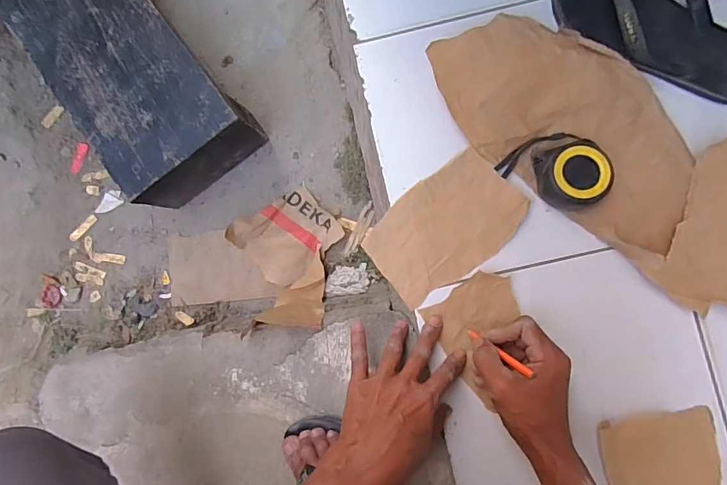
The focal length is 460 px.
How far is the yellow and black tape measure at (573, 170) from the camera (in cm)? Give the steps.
Opposite edges: (534, 173), (615, 173)
True size ~ 8.8 cm
Size in pixels = 615 - 534 = 81 px
Distance = focal length * true size / size in pixels = 460 * 8.8 / 81 = 50.0 cm
